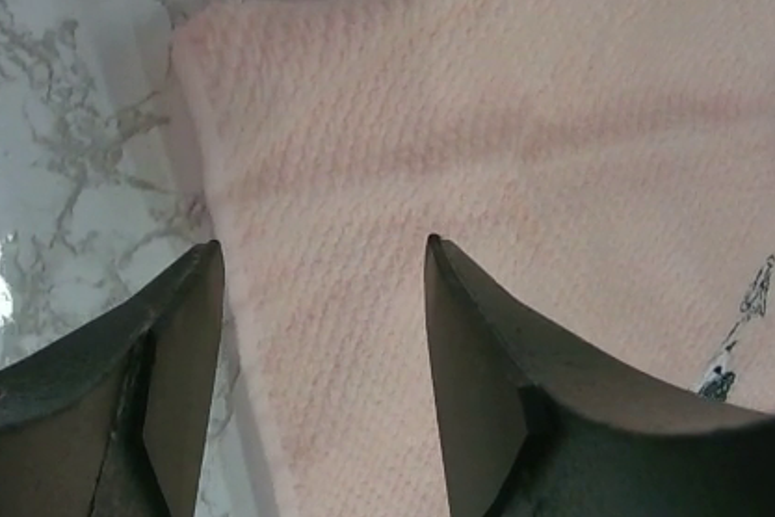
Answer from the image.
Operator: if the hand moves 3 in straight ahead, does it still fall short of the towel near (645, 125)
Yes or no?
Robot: yes
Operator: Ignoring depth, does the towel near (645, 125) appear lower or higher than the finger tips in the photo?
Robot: higher
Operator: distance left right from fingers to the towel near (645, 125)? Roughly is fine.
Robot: 4 in right
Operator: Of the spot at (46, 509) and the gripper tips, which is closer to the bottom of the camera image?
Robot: the spot at (46, 509)
